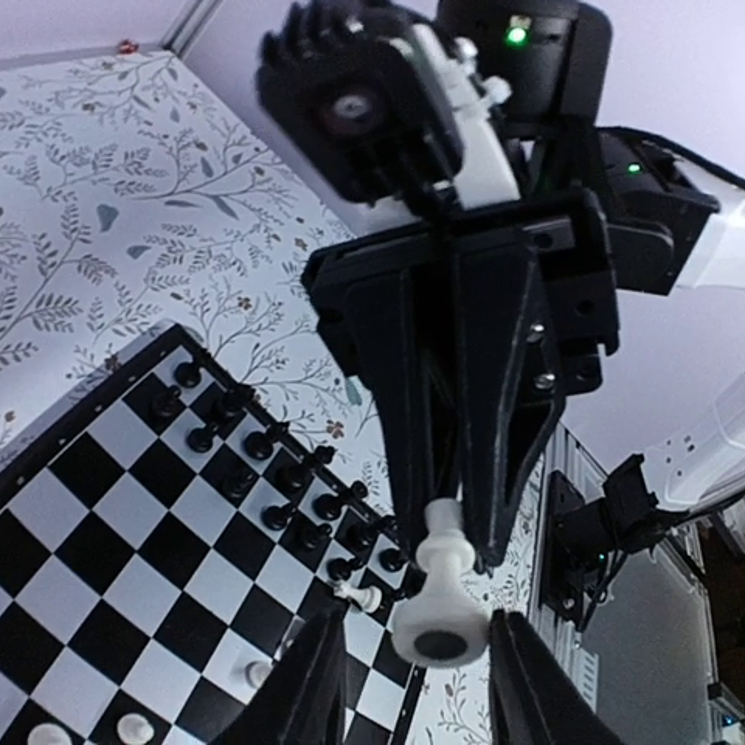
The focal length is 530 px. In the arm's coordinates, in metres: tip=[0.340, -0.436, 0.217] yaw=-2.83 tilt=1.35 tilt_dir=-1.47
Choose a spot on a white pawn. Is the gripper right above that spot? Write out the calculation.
White pawn: pixel (440, 627)
Spot straight below the gripper: (417, 633)
Gap right in the image ≈ 0.000 m
Gap up in the image ≈ 0.000 m
Image right, in the arm's axes = (cos(yaw), sin(yaw)) = (cos(-2.83), sin(-2.83)) = (-0.952, -0.307)
Image up, in the arm's axes = (-sin(yaw), cos(yaw)) = (0.307, -0.952)
Move = gap right × image right + gap up × image up = 0.000 × (-0.952, -0.307) + 0.000 × (0.307, -0.952) = (0.000, 0.000) m
New position = tip + move = (0.340, -0.436) + (0.000, 0.000) = (0.340, -0.436) m
Length of the move = √(0.000² + 0.000²) = 0.000 m
Lined up (within 0.02 m)? 0.000 < 0.02, so yes
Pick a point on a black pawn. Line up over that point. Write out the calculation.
Black pawn: pixel (277, 516)
Spot straight below the gripper: (417, 633)
Gap right in the image ≈ 0.055 m (measured parallel to the ground, though from here the point appears left of the landing spot)
Gap up in the image ≈ 0.126 m
Image right, in the arm's axes = (cos(yaw), sin(yaw)) = (cos(-2.83), sin(-2.83)) = (-0.952, -0.307)
Image up, in the arm's axes = (-sin(yaw), cos(yaw)) = (0.307, -0.952)
Move = gap right × image right + gap up × image up = 0.055 × (-0.952, -0.307) + 0.126 × (0.307, -0.952) = (-0.014, -0.137) m
New position = tip + move = (0.340, -0.436) + (-0.014, -0.137) = (0.326, -0.573) m
Length of the move = √((-0.014)² + (-0.137)²) = 0.138 m
Already lined up (within 0.02 m)? 0.138 ≥ 0.02, so no
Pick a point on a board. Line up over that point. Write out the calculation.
Board: pixel (132, 585)
Spot straight below the gripper: (417, 633)
Gap right in the image ≈ -0.014 m
Gap up in the image ≈ 0.055 m
Image right, in the arm's axes = (cos(yaw), sin(yaw)) = (cos(-2.83), sin(-2.83)) = (-0.952, -0.307)
Image up, in the arm's axes = (-sin(yaw), cos(yaw)) = (0.307, -0.952)
Move = gap right × image right + gap up × image up = -0.014 × (-0.952, -0.307) + 0.055 × (0.307, -0.952) = (0.030, -0.048) m
New position = tip + move = (0.340, -0.436) + (0.030, -0.048) = (0.370, -0.484) m
Length of the move = √(0.030² + (-0.048)²) = 0.057 m
Already lined up (within 0.02 m)? 0.057 ≥ 0.02, so no
